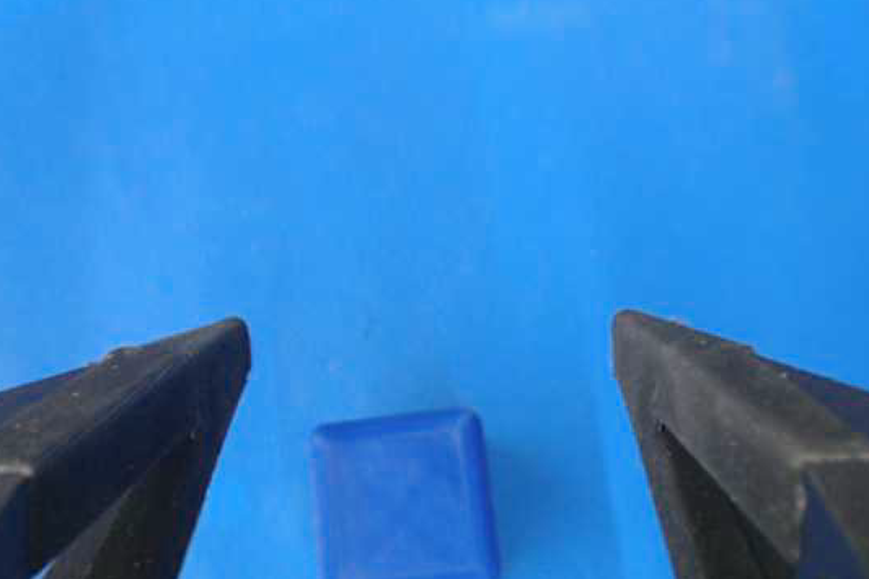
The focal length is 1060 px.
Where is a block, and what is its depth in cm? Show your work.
Pixel: (403, 506)
Endpoints: (314, 516), (491, 501)
Apparent size = sqrt((491 - 314)^2 + (516 - 501)^2) = 178 px
True size: about 3.7 cm
Distance = focal length * true size / apparent size = 1060 * 3.7 / 178 = 22.0 cm
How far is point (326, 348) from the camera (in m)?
0.271
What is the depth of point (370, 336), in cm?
27.1
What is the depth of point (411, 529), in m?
0.221
